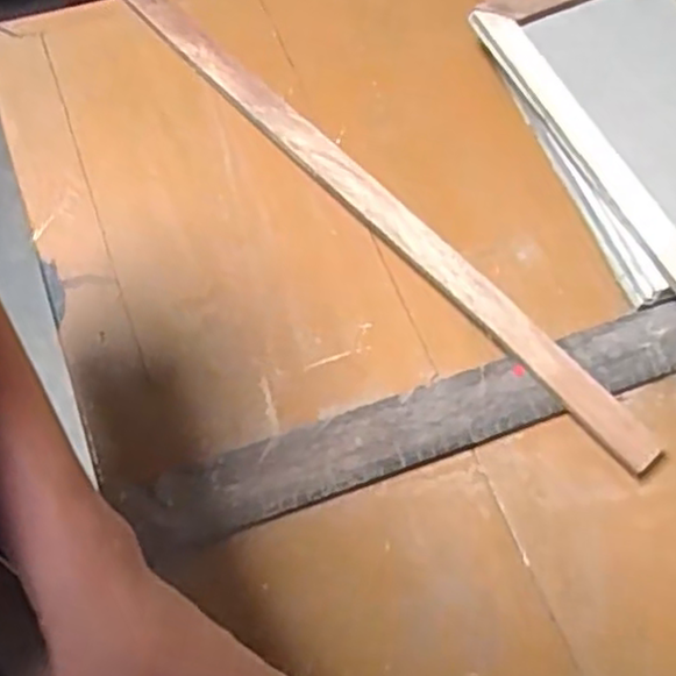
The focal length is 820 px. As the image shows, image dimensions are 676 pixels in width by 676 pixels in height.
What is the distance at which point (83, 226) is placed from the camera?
0.622 metres

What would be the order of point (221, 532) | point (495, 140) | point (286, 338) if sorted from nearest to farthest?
1. point (221, 532)
2. point (286, 338)
3. point (495, 140)

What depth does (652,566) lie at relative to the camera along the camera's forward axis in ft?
1.903

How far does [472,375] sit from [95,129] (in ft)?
1.172

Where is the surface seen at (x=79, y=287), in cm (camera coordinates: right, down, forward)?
(-19.4, -3.9, 60.7)

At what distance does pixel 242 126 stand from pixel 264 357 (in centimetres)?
20.2

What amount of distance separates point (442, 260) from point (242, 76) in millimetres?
231

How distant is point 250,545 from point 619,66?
485 millimetres

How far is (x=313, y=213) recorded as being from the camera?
65.1 cm

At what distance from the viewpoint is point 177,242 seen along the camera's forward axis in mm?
627

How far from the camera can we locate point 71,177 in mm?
634

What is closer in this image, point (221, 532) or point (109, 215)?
point (221, 532)

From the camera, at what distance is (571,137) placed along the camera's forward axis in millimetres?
658

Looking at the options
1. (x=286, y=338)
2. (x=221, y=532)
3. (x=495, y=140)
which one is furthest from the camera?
(x=495, y=140)

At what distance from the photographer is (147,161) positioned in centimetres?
64.5

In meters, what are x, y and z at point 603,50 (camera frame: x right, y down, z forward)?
(0.227, -0.248, 0.693)

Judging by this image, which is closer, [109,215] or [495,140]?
[109,215]

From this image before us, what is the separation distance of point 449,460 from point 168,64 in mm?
402

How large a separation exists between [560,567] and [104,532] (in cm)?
36.3

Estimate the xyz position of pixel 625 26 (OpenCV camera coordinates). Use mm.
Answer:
(249, -272, 701)

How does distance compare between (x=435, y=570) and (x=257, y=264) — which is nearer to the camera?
(x=435, y=570)

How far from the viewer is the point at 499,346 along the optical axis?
0.603 m

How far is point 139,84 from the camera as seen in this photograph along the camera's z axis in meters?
0.673
